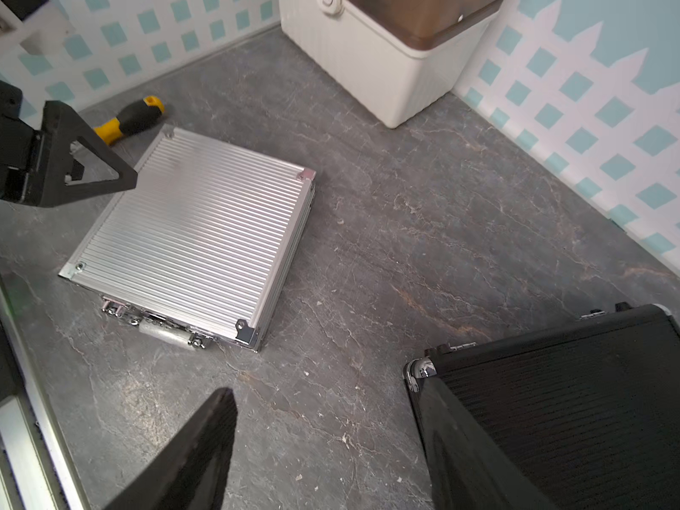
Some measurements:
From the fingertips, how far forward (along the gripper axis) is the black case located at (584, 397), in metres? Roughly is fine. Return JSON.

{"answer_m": 0.12}

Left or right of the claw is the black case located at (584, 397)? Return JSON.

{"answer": "right"}

